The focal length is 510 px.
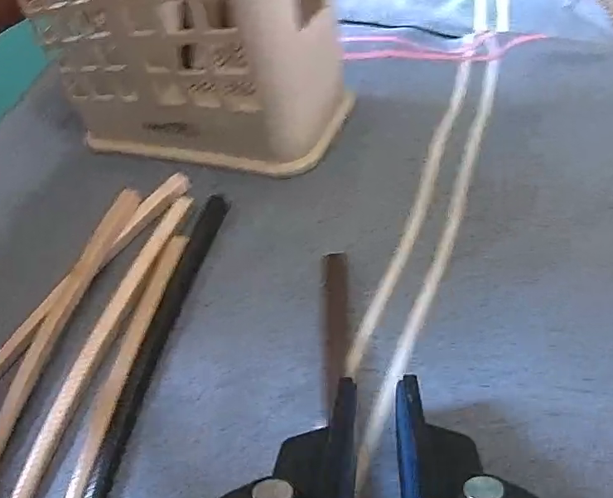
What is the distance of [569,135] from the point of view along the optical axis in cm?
16.8

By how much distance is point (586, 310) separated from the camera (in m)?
0.133

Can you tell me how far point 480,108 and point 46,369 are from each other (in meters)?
0.195

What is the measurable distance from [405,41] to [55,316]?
205 mm

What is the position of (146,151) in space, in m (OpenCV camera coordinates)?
(-0.074, -0.044, 0.222)

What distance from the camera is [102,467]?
0.433 feet

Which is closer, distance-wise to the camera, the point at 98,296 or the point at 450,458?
the point at 450,458

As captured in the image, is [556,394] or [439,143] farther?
[439,143]

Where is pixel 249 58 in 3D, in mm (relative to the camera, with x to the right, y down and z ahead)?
(-20, -63, 161)

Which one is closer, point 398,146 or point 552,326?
point 552,326

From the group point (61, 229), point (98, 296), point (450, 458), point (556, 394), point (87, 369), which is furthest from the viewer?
point (61, 229)

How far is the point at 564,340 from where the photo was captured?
130mm

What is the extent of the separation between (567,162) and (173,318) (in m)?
0.146

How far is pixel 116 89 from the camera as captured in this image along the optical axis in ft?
0.663

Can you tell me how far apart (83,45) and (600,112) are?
209 mm

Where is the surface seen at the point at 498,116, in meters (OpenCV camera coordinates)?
(0.076, -0.054, 0.189)

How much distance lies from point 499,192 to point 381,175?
4.5 cm

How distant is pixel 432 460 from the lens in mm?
86

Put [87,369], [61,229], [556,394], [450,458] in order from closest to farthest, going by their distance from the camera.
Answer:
[450,458]
[556,394]
[87,369]
[61,229]

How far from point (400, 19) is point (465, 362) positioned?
7.81 inches

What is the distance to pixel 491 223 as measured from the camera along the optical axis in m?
0.160

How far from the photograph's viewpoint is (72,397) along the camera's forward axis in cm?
14.8

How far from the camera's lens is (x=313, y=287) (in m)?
0.163
